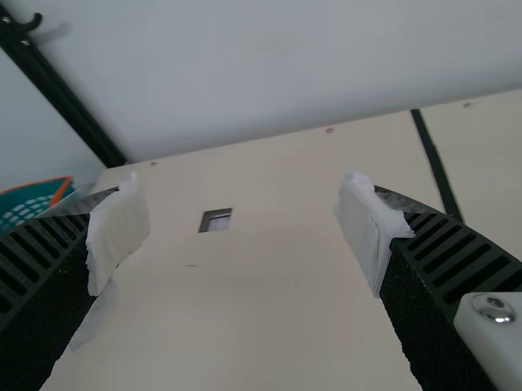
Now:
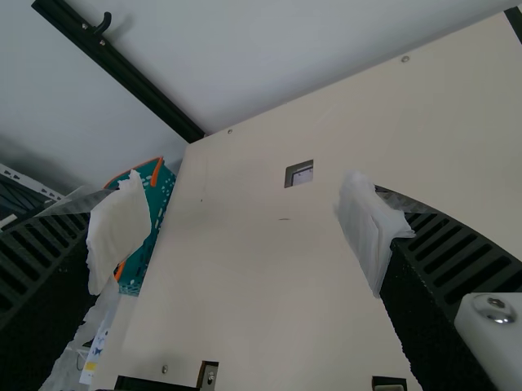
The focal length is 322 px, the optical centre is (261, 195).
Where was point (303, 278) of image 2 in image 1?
[201, 334]
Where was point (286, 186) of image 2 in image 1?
[201, 231]
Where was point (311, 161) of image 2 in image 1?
[230, 210]
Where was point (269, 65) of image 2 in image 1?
[205, 108]
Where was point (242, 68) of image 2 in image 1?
[178, 105]
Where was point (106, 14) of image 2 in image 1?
[37, 15]
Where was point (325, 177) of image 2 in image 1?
[241, 228]
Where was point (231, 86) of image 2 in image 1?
[163, 120]
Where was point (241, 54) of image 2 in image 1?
[179, 92]
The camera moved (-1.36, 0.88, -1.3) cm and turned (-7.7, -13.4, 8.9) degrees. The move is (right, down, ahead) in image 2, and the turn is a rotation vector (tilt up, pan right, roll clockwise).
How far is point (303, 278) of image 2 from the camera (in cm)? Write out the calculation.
Same point in image 1: (201, 334)
Lens distortion: small
Without the rotation = (201, 334) rotated by (7.7, 13.4, -8.9) degrees = (296, 286)
Parallax in y = 286 − 278 = 8 px, too small to triangulate
Estimated depth ≈ 49.9 cm
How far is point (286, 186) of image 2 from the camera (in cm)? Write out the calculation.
Same point in image 1: (201, 231)
Lens distortion: small
Without the rotation = (201, 231) rotated by (7.7, 13.4, -8.9) degrees = (280, 190)
Parallax in x = 280 − 286 = -6 px, too small to triangulate
Estimated depth ≈ 62.0 cm
